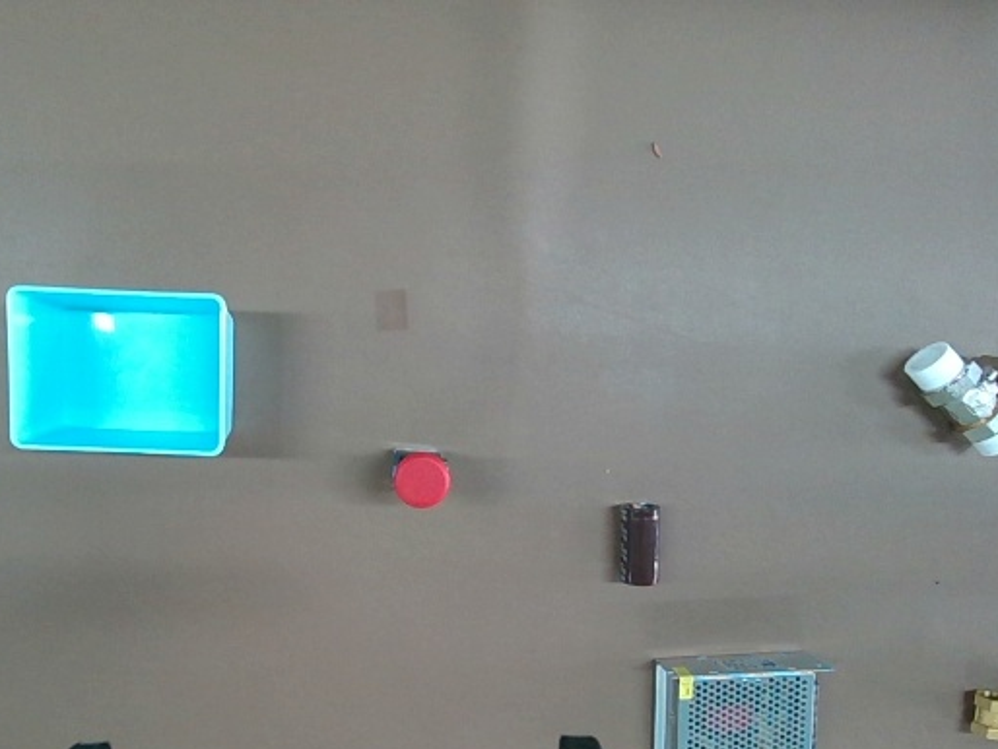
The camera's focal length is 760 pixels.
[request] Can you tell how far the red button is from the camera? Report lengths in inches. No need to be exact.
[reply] 21
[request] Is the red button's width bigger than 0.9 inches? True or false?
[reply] true
